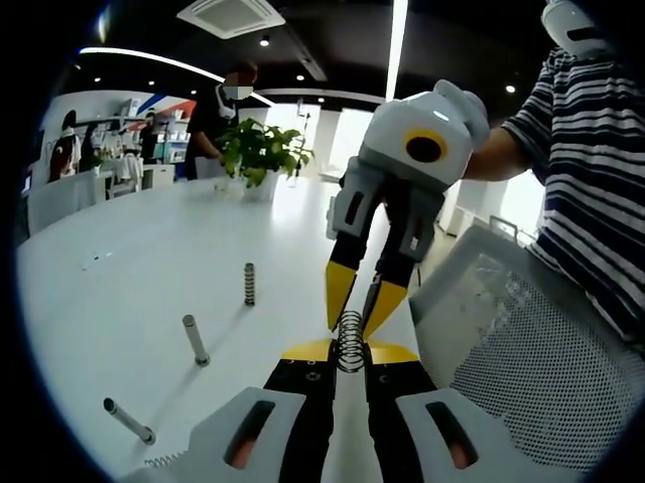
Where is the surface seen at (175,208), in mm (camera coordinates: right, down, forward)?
(-541, -128, 542)

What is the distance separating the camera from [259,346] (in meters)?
0.199

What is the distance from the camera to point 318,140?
418.2 centimetres

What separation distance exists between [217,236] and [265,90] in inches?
188.92

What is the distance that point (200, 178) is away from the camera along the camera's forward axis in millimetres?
1138

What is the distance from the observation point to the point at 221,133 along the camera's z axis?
1.100 metres

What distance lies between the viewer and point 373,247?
0.553 meters

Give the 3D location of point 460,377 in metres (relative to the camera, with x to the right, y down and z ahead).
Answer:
(0.142, 0.154, 0.187)

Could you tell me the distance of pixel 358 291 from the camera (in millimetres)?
344

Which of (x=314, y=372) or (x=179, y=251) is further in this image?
(x=179, y=251)

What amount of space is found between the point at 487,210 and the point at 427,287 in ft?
12.951

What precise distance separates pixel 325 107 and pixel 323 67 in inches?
44.41

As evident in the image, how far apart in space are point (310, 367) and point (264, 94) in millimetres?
5193

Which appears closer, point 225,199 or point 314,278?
point 314,278

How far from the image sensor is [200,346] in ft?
0.487

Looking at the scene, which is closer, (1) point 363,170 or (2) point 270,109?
(1) point 363,170

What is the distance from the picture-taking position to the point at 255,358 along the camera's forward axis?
183 millimetres

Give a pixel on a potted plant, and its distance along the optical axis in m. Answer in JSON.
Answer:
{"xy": [260, 151], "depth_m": 0.699}
